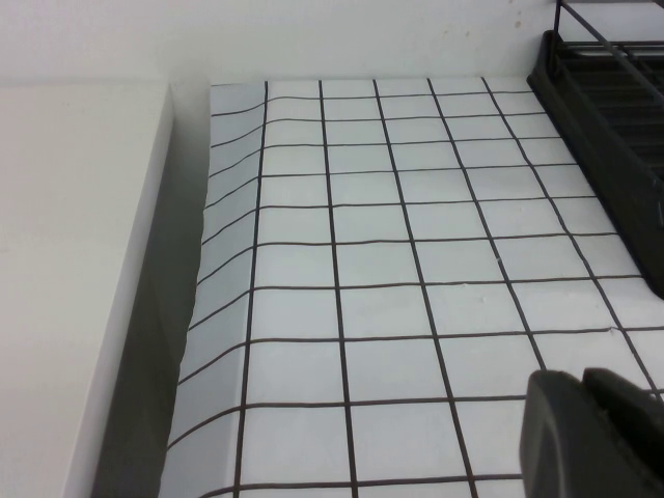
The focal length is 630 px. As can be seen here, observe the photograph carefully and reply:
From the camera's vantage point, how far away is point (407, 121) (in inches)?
21.26

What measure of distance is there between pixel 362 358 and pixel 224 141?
0.831 feet

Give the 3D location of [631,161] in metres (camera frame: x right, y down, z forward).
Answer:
(0.205, -0.065, 0.439)

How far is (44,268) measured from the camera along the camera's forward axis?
15.30 inches

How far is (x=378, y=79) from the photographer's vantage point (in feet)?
1.92

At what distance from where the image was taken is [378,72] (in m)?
0.58

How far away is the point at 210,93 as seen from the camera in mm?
579

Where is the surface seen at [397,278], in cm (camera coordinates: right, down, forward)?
(4.0, 1.5, 40.0)

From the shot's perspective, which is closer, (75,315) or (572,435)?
(572,435)

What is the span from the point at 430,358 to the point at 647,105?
33.0 centimetres

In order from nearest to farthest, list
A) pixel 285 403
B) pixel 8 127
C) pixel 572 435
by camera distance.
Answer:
pixel 572 435 → pixel 285 403 → pixel 8 127

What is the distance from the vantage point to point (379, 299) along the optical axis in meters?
0.39

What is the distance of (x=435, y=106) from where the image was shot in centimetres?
56.3

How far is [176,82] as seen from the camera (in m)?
0.58

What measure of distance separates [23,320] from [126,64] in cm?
29.2

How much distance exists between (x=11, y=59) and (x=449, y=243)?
41.5 centimetres

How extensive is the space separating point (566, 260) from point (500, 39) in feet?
0.81

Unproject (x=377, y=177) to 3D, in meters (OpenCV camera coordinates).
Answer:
(0.032, -0.059, 0.478)

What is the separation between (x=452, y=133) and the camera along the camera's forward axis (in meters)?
0.53

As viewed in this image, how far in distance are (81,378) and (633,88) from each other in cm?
49.6

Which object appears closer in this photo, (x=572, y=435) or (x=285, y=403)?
(x=572, y=435)

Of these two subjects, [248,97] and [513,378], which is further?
[248,97]

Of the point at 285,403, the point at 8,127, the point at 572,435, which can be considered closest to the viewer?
the point at 572,435
